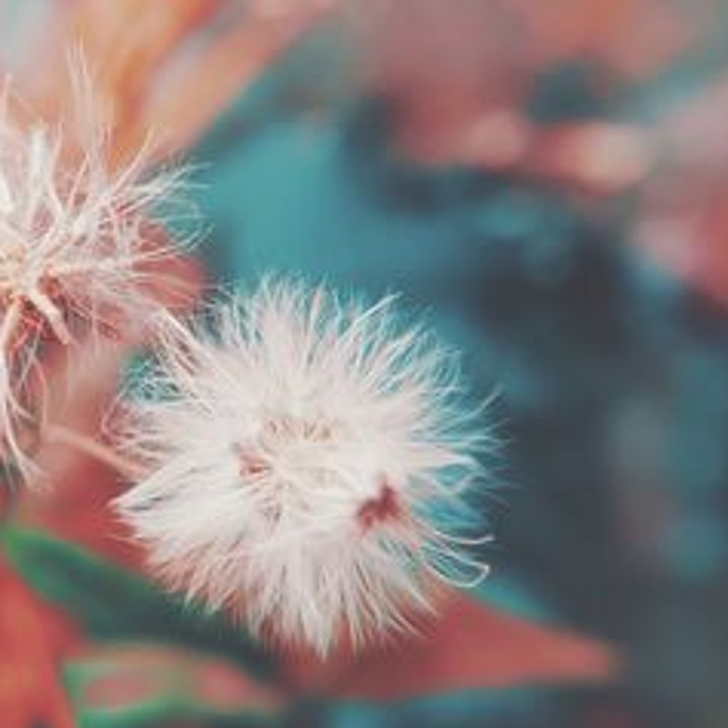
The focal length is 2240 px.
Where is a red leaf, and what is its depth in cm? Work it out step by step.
Location: (462, 658)
Edges: (290, 671), (606, 646)
Size in the image = √((606 − 290)² + (671 − 646)²) = 317 px
Real size ≈ 1.6 cm
Depth = focal length × real size / size in the image = 2240 × 1.6 / 317 = 11.3 cm
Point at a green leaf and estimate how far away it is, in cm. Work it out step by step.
Location: (118, 597)
Edges: (1, 542), (268, 665)
Size in the image = √((268 − 1)² + (665 − 542)²) = 294 px
Real size ≈ 1.5 cm
Depth = focal length × real size / size in the image = 2240 × 1.5 / 294 = 11.4 cm
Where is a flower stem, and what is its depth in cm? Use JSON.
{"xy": [93, 450], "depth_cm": 10.9}
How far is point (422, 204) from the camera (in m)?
0.113
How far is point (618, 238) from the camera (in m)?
0.113
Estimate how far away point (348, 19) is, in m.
0.112
